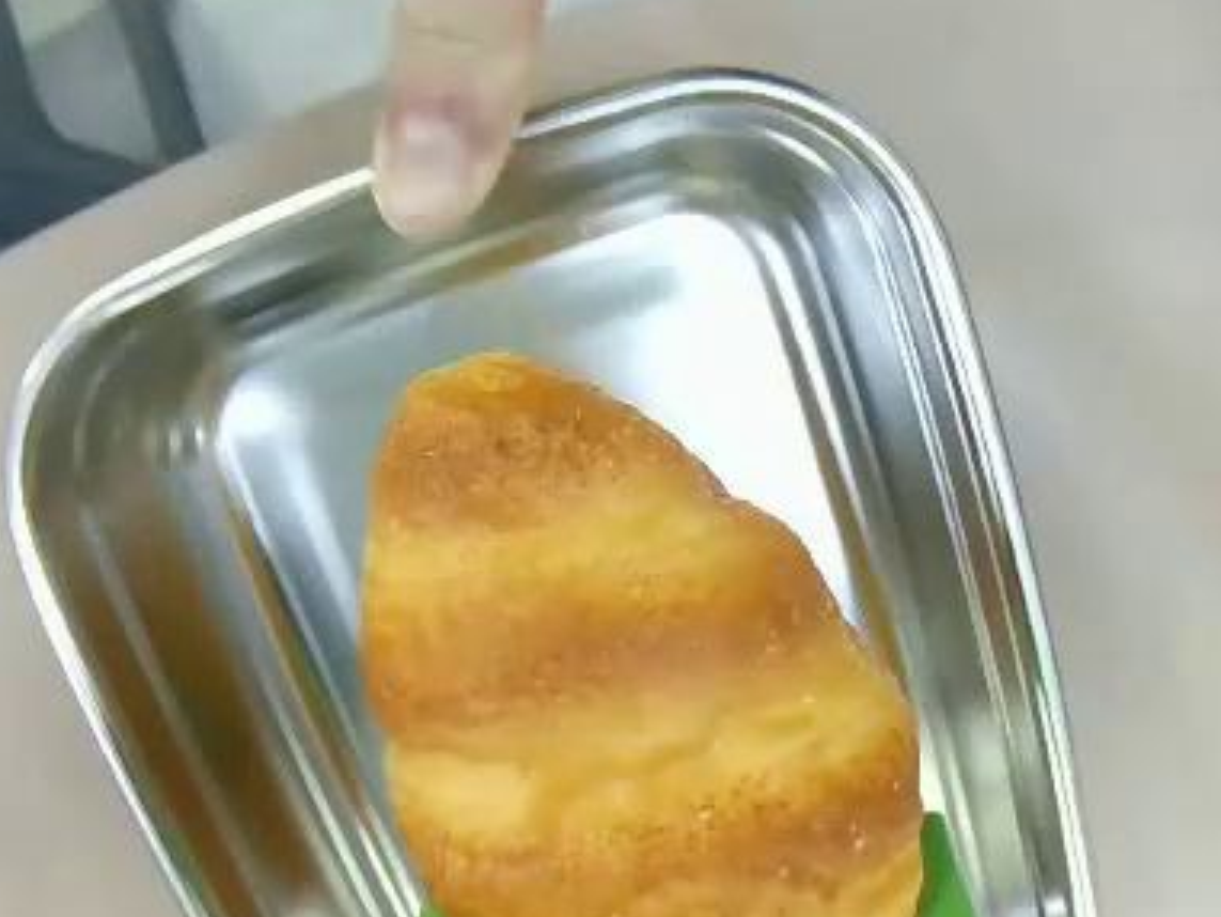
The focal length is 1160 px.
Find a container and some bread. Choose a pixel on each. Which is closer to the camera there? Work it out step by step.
Container: pixel (677, 351), depth ≈ 19.3 cm
Bread: pixel (645, 803), depth ≈ 11.1 cm
Compare the depths: 11.1 < 19.3
Closer to the camera: bread
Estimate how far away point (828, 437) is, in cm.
19.6
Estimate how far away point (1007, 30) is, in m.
0.179
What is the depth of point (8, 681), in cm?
20.9
